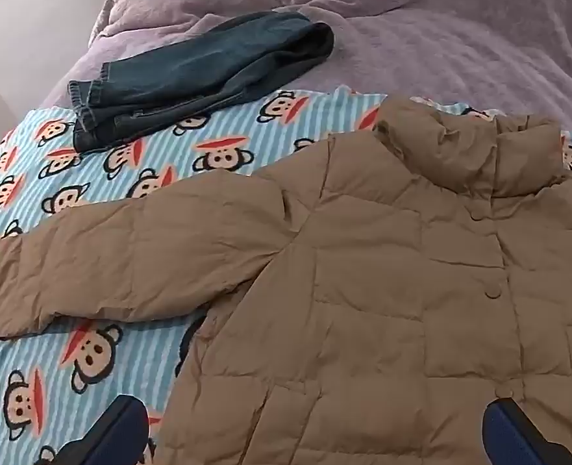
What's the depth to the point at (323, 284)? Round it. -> 35 cm.
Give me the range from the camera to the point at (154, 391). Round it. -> 33 cm.
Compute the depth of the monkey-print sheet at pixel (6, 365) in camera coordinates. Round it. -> 36 cm.
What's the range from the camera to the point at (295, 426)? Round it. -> 28 cm.
